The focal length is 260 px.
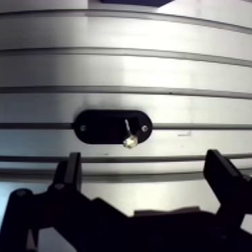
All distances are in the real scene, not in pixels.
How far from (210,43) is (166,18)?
7.2 cm

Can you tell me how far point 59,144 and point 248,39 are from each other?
319 mm

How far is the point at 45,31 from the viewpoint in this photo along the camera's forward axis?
29.8cm

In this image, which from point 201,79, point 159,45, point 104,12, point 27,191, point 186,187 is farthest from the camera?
point 186,187

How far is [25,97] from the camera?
0.319 meters

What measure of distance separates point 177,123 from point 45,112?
18.2 centimetres

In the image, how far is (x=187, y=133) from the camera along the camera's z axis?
1.214ft

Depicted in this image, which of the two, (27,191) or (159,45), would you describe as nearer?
(27,191)

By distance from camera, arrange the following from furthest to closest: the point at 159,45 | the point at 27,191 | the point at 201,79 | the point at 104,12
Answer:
the point at 201,79 → the point at 159,45 → the point at 104,12 → the point at 27,191

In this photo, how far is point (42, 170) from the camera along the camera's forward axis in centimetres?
35.4

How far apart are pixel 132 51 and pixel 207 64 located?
0.109 m

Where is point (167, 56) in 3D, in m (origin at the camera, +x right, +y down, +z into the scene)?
(0.057, -0.093, 0.337)

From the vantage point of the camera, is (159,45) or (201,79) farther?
(201,79)

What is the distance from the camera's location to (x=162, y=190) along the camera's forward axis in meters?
0.383

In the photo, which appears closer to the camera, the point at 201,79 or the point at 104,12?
the point at 104,12

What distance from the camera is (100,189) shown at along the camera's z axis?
0.365 m

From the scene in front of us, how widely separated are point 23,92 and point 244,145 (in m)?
0.349

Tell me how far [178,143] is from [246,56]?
0.171 meters

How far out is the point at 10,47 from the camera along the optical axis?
296 millimetres

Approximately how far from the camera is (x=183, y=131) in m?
0.368

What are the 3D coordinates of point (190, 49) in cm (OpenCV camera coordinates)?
(9.0, -10.3, 33.4)

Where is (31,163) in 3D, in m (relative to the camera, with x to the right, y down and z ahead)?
(-0.134, 0.053, 0.348)

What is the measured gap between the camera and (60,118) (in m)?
0.334
